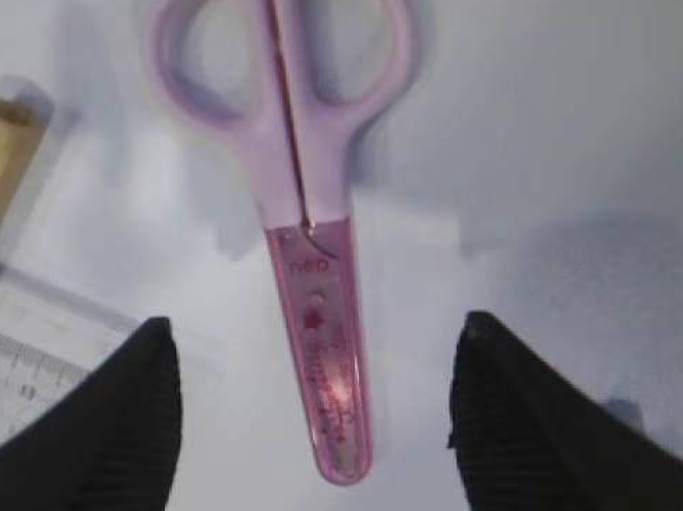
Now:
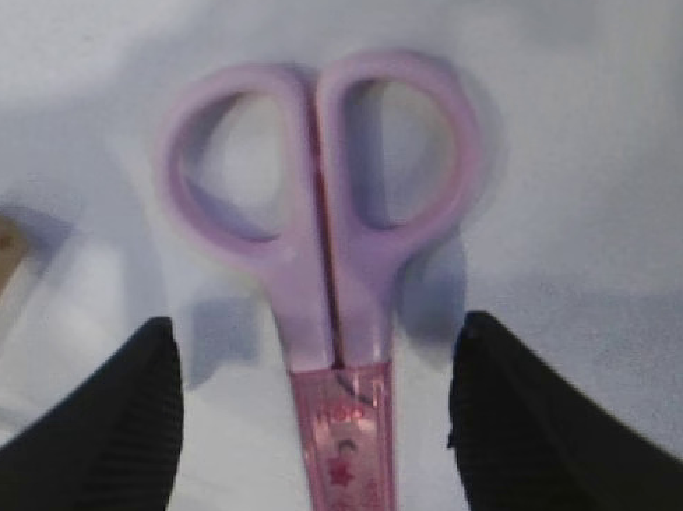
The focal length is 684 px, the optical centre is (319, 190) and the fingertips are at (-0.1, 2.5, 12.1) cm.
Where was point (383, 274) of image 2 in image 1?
[338, 142]
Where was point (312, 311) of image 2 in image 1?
[280, 176]
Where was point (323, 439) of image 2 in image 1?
[296, 287]
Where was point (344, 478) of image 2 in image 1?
[315, 322]
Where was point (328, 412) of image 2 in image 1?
[299, 264]
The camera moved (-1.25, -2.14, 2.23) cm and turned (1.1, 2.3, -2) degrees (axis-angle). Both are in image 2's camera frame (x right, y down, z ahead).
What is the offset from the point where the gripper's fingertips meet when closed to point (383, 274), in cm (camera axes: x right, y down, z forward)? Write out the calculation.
In image 1: (338, 142)
Lens distortion: small
Without the rotation = (338, 142) rotated by (-1.1, -2.3, 2) degrees = (312, 155)
Disparity in y = 155 − 274 = -119 px
Pixels from centre = 155 − 190 = -35 px
Depth = (focal length × move down − pixels from centre × move ahead) ÷ disparity = (684 × (-2.14) − (-35) × 2.23) ÷ (-119) = (-1463.76 − (-78.05)) ÷ (-119) = -1385.71 ÷ (-119) = 11.6 cm
Right of the camera = (x − centre x) × depth ÷ focal length = (383 − 319) × 11.6 ÷ 684 = 1.1 cm
Down from the camera = (y − centre y) × depth ÷ focal length = (274 − 190) × 11.6 ÷ 684 = 1.4 cm
From the fingertips = (right, down, depth) − fingertips = (1.1, 1.4, 11.6) − (-0.1, 2.5, 12.1) = (1.2, -1.1, -0.5) cm
Between the fingers? maybe
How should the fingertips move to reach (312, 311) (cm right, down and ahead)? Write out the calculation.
In image 1: (280, 176)
Lens distortion: small
Without the rotation = (280, 176) rotated by (-1.1, -2.3, 2) degrees = (253, 187)
Disparity in y = 187 − 311 = -124 px
Pixels from centre = 187 − 190 = -3 px
Depth = (focal length × move down − pixels from centre × move ahead) ÷ disparity = (684 × (-2.14) − (-3) × 2.23) ÷ (-124) = (-1463.76 − (-6.69)) ÷ (-124) = -1457.07 ÷ (-124) = 11.8 cm
Right of the camera = (x − centre x) × depth ÷ focal length = (312 − 319) × 11.8 ÷ 684 = -0.1 cm
Down from the camera = (y − centre y) × depth ÷ focal length = (311 − 190) × 11.8 ÷ 684 = 2.1 cm
From the fingertips = (right, down, depth) − fingertips = (-0.1, 2.1, 11.8) − (-0.1, 2.5, 12.1) = (0.0, -0.4, -0.3) cm
Between the fingers? yes
